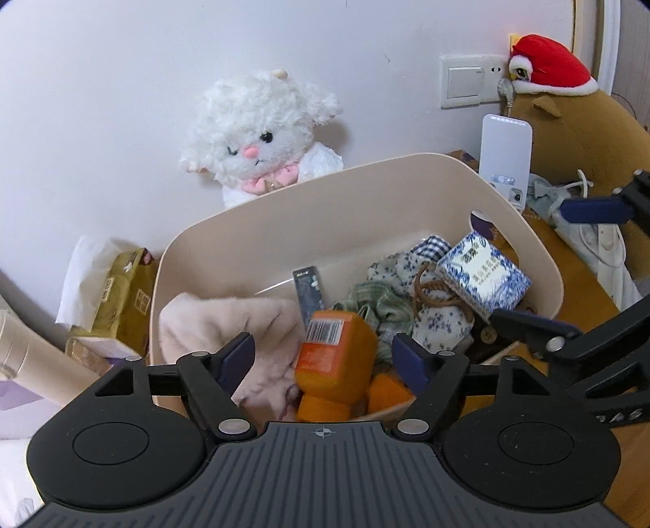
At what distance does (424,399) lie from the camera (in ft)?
0.237

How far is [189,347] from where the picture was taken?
0.189 m

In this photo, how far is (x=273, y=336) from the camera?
21.0 centimetres

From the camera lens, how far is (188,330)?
0.617 feet

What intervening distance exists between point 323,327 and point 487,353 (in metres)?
0.161

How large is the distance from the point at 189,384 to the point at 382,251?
0.299m

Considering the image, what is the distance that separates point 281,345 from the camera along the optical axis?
215 mm

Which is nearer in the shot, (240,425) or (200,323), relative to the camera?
(240,425)

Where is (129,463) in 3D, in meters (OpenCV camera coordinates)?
(-0.039, 0.038, 0.042)

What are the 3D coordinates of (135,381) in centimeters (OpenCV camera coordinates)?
(-5.6, 3.2, 7.3)

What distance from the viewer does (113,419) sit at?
5.4 cm

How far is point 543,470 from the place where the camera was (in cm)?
3.8

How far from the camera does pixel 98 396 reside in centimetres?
6.5

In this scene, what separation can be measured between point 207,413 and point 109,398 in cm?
2.9

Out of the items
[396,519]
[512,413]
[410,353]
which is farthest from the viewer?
[410,353]

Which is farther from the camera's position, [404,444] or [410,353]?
[410,353]
